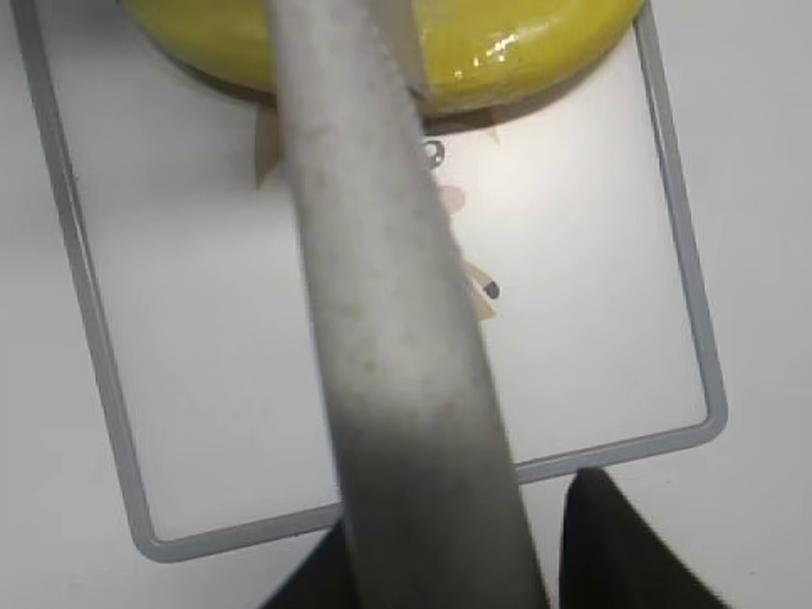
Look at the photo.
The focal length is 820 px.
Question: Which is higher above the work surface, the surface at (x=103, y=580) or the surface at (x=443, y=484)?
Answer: The surface at (x=443, y=484)

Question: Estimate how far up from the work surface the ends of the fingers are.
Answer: About 18 cm

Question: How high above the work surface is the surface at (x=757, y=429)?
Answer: About 0 cm

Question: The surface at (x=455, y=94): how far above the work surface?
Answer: About 3 cm

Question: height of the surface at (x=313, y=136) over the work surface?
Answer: About 22 cm

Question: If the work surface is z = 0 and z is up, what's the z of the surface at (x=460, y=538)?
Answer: About 22 cm

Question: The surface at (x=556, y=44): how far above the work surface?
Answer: About 3 cm

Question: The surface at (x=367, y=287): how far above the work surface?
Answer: About 22 cm

